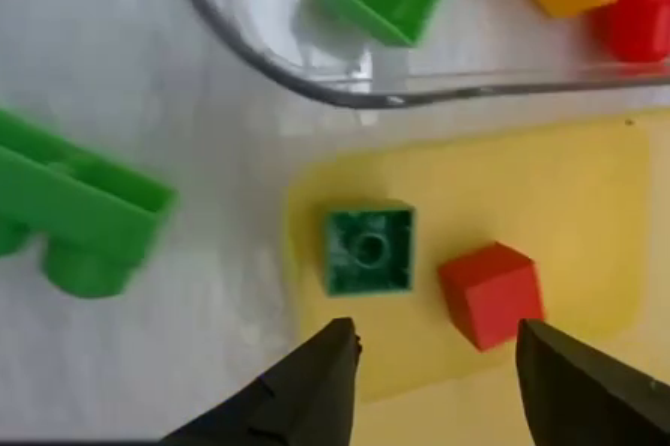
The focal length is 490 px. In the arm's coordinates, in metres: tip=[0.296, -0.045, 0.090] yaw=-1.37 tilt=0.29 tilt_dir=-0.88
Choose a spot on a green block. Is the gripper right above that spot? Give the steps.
Green block: pixel (367, 250)
Spot straight below the gripper: (355, 265)
Gap right in the image ≈ 0.005 m
Gap up in the image ≈ 0.006 m
Image right, in the arm's axes = (cos(yaw), sin(yaw)) = (cos(-1.37), sin(-1.37)) = (0.199, -0.980)
Image up, in the arm's axes = (-sin(yaw), cos(yaw)) = (0.980, 0.199)
Move = gap right × image right + gap up × image up = 0.005 × (0.199, -0.980) + 0.006 × (0.980, 0.199) = (0.007, -0.004) m
Goal = tip + move = (0.296, -0.045) + (0.007, -0.004) = (0.303, -0.049) m
Distance to move = √(0.007² + (-0.004)²) = 0.008 m
Lined up (within 0.02 m)? 0.008 < 0.02, so yes
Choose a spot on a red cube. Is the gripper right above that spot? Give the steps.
Red cube: pixel (490, 292)
Spot straight below the gripper: (355, 265)
Gap right in the image ≈ 0.052 m
Gap up in the image ≈ -0.012 m
Image right, in the arm's axes = (cos(yaw), sin(yaw)) = (cos(-1.37), sin(-1.37)) = (0.199, -0.980)
Image up, in the arm's axes = (-sin(yaw), cos(yaw)) = (0.980, 0.199)
Move = gap right × image right + gap up × image up = 0.052 × (0.199, -0.980) + (-0.012) × (0.980, 0.199) = (-0.001, -0.053) m
Goal = tip + move = (0.296, -0.045) + (-0.001, -0.053) = (0.295, -0.098) m
Distance to move = √((-0.001)² + (-0.053)²) = 0.053 m
Lined up (within 0.02 m)? 0.053 ≥ 0.02, so no
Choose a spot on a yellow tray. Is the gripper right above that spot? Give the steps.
Yellow tray: pixel (580, 191)
Spot straight below the gripper: (355, 265)
Gap right in the image ≈ 0.110 m
Gap up in the image ≈ 0.026 m
Image right, in the arm's axes = (cos(yaw), sin(yaw)) = (cos(-1.37), sin(-1.37)) = (0.199, -0.980)
Image up, in the arm's axes = (-sin(yaw), cos(yaw)) = (0.980, 0.199)
Move = gap right × image right + gap up × image up = 0.110 × (0.199, -0.980) + 0.026 × (0.980, 0.199) = (0.047, -0.103) m
Goal = tip + move = (0.296, -0.045) + (0.047, -0.103) = (0.343, -0.148) m
Distance to move = √(0.047² + (-0.103)²) = 0.113 m
Lined up (within 0.02 m)? 0.113 ≥ 0.02, so no
